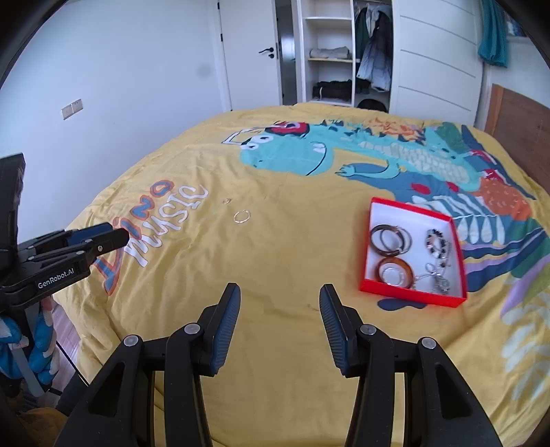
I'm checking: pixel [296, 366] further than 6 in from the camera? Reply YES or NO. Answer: YES
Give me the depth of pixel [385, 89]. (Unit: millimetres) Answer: 1132 mm
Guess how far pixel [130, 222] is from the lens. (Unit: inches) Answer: 18.4 in
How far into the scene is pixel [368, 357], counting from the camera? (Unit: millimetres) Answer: 62 mm
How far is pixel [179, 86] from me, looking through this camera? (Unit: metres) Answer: 1.540 m
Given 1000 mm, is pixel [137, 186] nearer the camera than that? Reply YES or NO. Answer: YES
